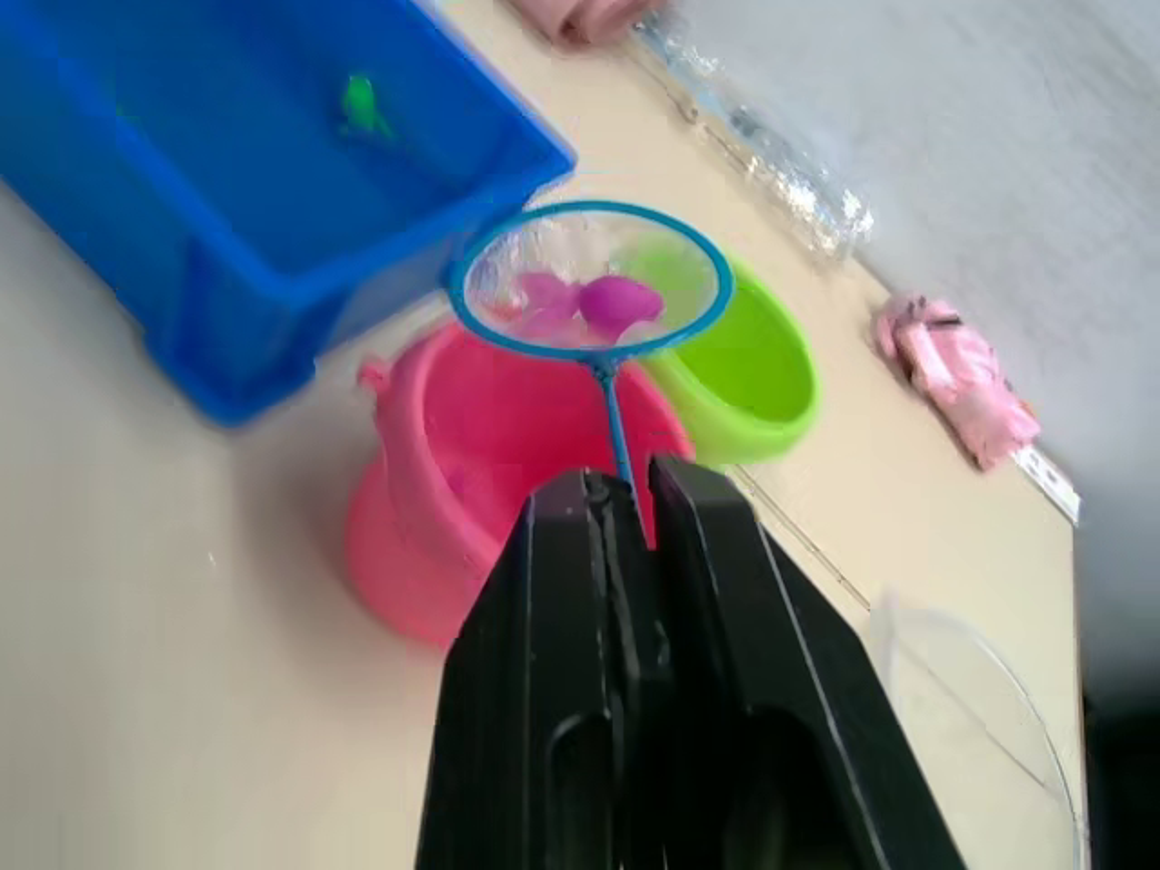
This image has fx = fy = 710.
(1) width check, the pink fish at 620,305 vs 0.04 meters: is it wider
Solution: No.
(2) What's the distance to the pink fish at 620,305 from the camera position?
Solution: 19.2 centimeters.
